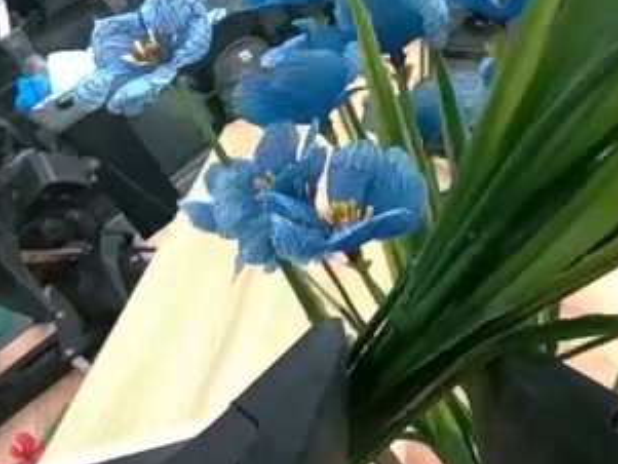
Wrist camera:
1. Now determine: the surface at [23, 341] or the surface at [545, 389], which is farther from the camera?
the surface at [23, 341]
2. Now determine: the surface at [105, 124] or the surface at [471, 350], which is farther from the camera?
the surface at [105, 124]
3. Now determine: the surface at [29, 428] or the surface at [97, 446], which is farther from the camera?
the surface at [29, 428]
4. What's the distance to the surface at [501, 387] from the camera position in millimetres?
about 85 millimeters
5. Now find how far the surface at [97, 446] is from the surface at [545, 389]. Measure in millimetres.
about 291 millimeters
6. Estimate the distance that separates the surface at [23, 341] and the surface at [105, 124]. Measure in millimetres.
about 456 millimeters
7. Distance from the surface at [501, 387] to the surface at [471, 350] in millimetres?
about 10 millimeters
